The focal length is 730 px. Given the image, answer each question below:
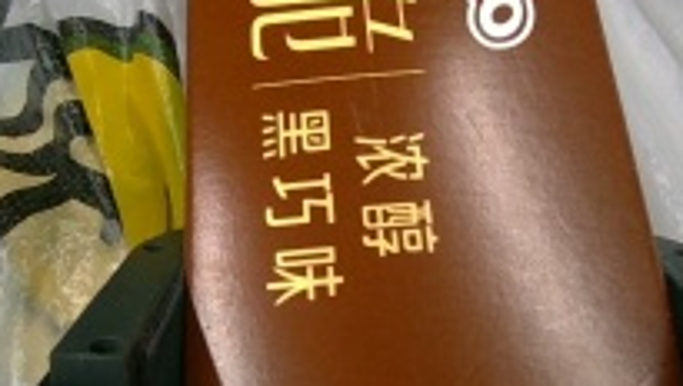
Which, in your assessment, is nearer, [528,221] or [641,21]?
[528,221]

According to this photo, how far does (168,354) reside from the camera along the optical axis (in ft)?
0.25

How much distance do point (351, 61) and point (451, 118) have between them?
0.01 m

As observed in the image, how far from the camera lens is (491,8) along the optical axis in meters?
0.10

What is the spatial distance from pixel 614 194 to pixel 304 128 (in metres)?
0.04

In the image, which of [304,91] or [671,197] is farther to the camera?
[671,197]

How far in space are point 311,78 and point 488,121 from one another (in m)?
0.02

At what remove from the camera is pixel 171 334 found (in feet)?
0.26

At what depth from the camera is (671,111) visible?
0.485 ft

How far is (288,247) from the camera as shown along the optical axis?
8.4 cm

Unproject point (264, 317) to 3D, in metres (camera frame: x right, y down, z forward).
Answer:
(-0.009, 0.014, 0.081)

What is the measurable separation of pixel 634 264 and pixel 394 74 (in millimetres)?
37

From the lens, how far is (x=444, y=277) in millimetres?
82

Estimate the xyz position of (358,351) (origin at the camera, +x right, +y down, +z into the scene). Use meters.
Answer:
(0.002, 0.018, 0.079)

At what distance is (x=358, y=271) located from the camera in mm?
82

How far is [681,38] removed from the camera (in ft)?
0.51

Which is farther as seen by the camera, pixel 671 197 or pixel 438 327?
pixel 671 197

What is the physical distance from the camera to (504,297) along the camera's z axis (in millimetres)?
81

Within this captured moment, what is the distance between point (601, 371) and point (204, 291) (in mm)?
45

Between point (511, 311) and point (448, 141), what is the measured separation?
0.02 metres

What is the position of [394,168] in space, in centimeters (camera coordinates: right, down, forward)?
(0.6, -0.3, 8.7)
